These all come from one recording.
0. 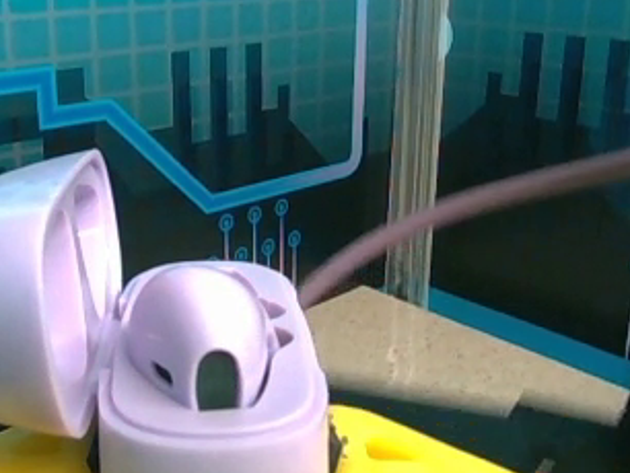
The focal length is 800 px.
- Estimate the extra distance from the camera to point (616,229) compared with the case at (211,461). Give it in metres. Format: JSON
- {"value_m": 0.755}
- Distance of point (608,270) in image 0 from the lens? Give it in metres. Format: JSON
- {"value_m": 0.834}
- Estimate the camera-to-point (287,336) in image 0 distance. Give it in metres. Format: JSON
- {"value_m": 0.078}
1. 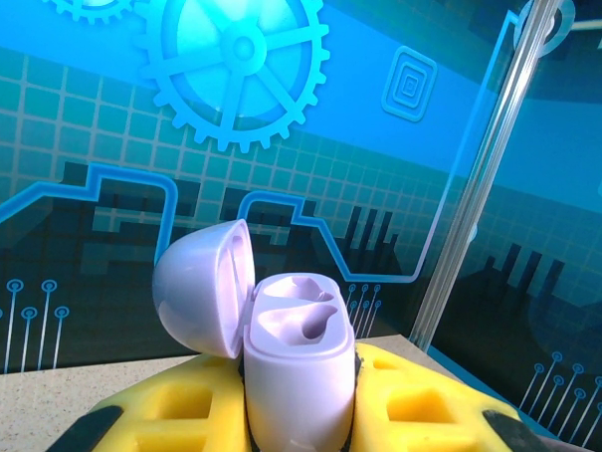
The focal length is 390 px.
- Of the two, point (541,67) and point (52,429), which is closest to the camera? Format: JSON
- {"value": "point (52,429)"}
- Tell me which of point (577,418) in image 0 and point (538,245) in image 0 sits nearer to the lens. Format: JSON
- {"value": "point (577,418) in image 0"}
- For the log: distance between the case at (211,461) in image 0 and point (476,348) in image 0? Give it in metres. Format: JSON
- {"value_m": 0.787}
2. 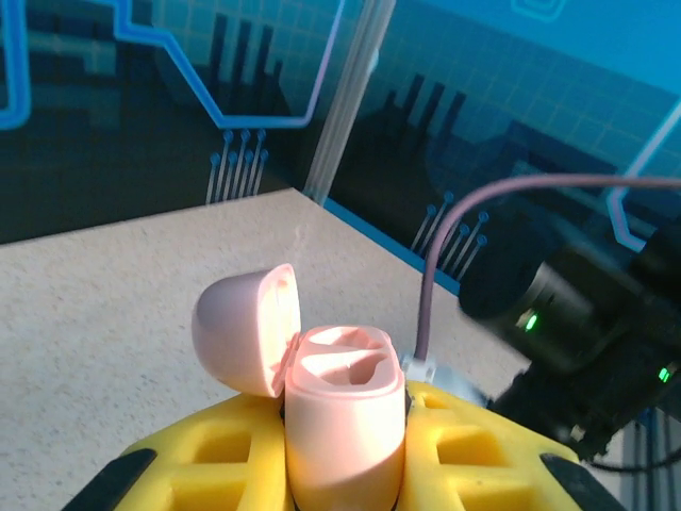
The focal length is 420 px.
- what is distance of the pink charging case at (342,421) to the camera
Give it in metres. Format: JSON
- {"value_m": 0.064}
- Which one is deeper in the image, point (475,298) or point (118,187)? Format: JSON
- {"value": "point (118,187)"}
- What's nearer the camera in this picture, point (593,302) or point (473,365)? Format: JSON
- {"value": "point (593,302)"}
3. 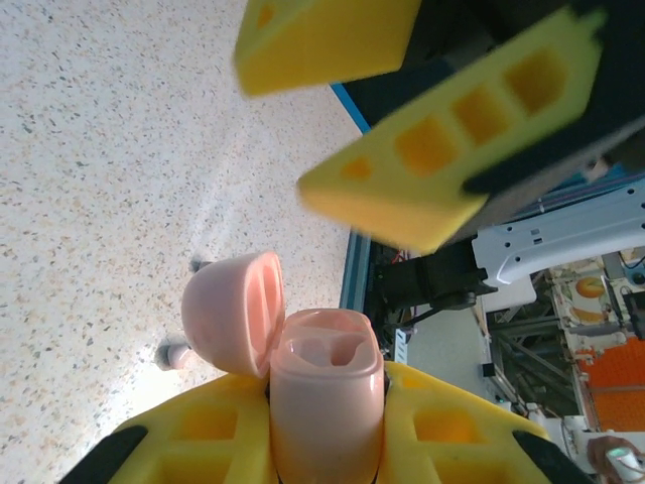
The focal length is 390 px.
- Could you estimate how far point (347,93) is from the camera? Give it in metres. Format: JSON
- {"value_m": 0.670}
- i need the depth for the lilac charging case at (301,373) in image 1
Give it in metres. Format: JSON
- {"value_m": 0.062}
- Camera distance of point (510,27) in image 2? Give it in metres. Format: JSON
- {"value_m": 0.647}
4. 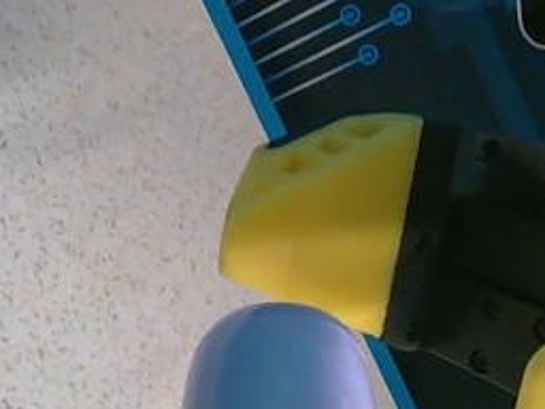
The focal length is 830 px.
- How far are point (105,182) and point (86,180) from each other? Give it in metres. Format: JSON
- {"value_m": 0.017}
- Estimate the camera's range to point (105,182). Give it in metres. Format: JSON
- {"value_m": 0.466}
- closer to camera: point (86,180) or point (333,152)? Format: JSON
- {"value": "point (333,152)"}
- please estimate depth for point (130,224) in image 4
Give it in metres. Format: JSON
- {"value_m": 0.472}
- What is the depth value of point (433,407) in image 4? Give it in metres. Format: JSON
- {"value_m": 0.776}
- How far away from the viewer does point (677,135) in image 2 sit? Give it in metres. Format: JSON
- {"value_m": 0.563}
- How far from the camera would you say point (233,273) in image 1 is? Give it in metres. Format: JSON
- {"value_m": 0.078}
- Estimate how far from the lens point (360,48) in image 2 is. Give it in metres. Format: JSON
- {"value_m": 0.777}
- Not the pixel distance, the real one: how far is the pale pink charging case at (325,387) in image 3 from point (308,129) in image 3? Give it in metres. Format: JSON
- {"value_m": 0.473}
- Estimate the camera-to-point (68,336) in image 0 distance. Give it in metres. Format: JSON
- {"value_m": 0.069}
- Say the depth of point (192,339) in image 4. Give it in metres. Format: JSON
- {"value_m": 0.481}
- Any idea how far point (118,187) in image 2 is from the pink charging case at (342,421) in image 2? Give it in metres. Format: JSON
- {"value_m": 0.601}
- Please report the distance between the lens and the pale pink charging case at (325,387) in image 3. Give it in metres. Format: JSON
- {"value_m": 0.064}
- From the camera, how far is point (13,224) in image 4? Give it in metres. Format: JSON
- {"value_m": 0.387}
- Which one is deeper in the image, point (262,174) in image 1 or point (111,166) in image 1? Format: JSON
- {"value": "point (262,174) in image 1"}
